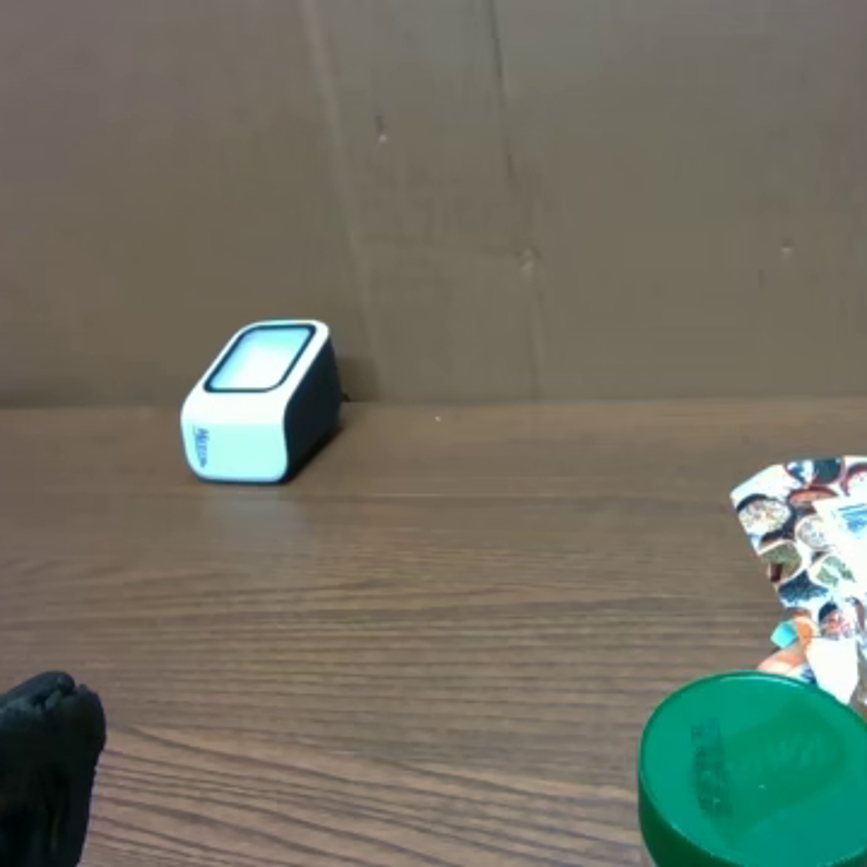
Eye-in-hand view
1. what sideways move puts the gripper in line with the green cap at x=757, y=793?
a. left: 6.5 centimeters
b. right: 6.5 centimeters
b
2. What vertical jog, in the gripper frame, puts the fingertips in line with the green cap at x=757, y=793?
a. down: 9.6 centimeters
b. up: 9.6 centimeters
a
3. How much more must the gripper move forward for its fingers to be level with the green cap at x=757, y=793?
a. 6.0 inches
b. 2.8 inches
b
